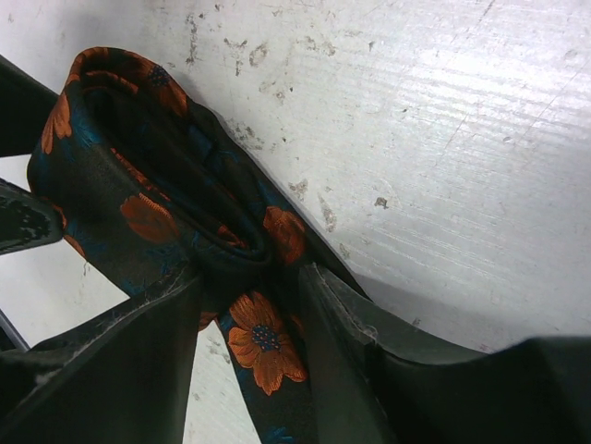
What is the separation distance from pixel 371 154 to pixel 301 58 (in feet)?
0.147

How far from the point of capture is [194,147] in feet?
0.555

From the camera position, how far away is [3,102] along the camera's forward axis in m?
0.181

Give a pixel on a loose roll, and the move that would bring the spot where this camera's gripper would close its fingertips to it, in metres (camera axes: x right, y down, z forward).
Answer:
[148, 176], offset (-0.037, -0.035, -0.006)

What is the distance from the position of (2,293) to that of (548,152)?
0.402 m

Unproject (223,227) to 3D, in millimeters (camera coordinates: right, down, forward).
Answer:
(-27, 2, 151)

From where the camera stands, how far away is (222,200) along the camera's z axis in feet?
0.508

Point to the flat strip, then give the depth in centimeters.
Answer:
(268, 343), 15.3 centimeters

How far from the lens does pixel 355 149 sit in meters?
0.140

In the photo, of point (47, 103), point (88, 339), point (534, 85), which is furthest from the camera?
point (47, 103)

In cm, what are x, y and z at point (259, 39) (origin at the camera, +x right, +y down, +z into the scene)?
(-1.4, -7.2, 15.7)

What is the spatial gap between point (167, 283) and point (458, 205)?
0.293ft

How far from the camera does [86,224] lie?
14.5 centimetres

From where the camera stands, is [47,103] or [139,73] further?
[47,103]

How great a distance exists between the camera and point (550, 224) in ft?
0.370

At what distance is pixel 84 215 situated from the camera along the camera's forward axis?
144mm

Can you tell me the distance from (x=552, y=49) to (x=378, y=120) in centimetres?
4.8

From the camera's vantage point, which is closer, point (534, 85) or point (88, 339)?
point (88, 339)

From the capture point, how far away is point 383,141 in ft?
0.442
